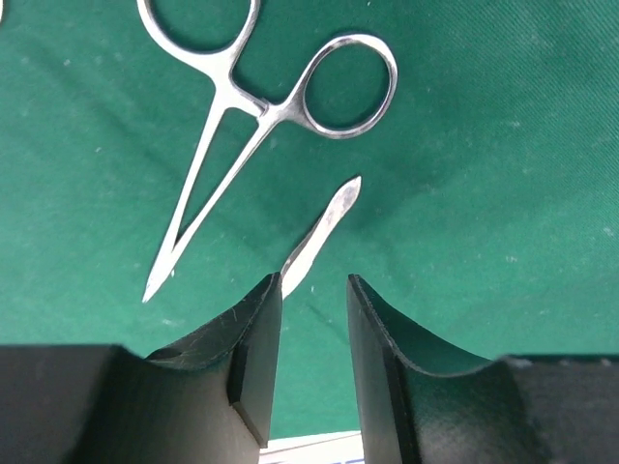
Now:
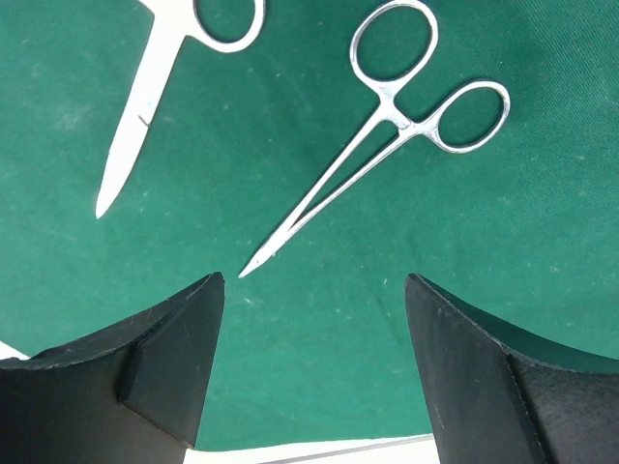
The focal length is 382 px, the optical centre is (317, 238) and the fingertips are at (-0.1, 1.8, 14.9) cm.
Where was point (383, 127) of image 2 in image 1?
[235, 115]
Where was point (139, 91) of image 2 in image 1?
out of view
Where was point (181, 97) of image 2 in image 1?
out of view
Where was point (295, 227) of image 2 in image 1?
[181, 243]
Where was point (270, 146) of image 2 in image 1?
[103, 157]
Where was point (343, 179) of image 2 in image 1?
[215, 184]
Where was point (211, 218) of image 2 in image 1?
[79, 244]
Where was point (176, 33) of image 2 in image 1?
out of view
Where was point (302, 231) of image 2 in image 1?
[192, 247]
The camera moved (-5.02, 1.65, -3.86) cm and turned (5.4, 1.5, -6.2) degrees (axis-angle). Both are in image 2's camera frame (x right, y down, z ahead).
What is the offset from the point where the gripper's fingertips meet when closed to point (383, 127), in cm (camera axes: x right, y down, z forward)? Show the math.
Same point in image 1: (235, 115)
Lens distortion: small
Corrected for the turn = (235, 115) rotated by (-5.4, -1.5, 6.2) degrees = (238, 145)
Shift in x = 238 - 383 = -145 px
Pixels from centre = 238 - 317 = -79 px
Depth = (focal length · move right - pixels from centre · move ahead) / shift = (382 · (-5.02) - (-79) · (-3.86)) / (-145) = (-1917.64 - 304.94) / (-145) = -2222.58 / (-145) = 15.3 cm
Right of the camera = (x - centre x) · depth / focal length = (383 - 317) · 15.3 / 382 = 2.6 cm
Down from the camera = (y - centre y) · depth / focal length = (127 - 238) · 15.3 / 382 = -4.4 cm
Offset = (right, down, depth) - fingertips = (2.6, -4.4, 15.3) - (-0.1, 1.8, 14.9) = (2.7, -6.2, 0.4) cm
Between the fingers? no
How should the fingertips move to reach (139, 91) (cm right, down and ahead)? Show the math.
Same point in image 1: out of view, so can't triangulate
Estimated depth ≈ 14.9 cm
Right of the camera = (x - centre x) · depth / focal length = (139 - 317) · 14.9 / 382 = -6.9 cm
Down from the camera = (y - centre y) · depth / focal length = (91 - 238) · 14.9 / 382 = -5.7 cm
Offset = (right, down, depth) - fingertips = (-6.9, -5.7, 14.9) - (-0.1, 1.8, 14.9) = (-6.8, -7.5, 0.0) cm
Between the fingers? no
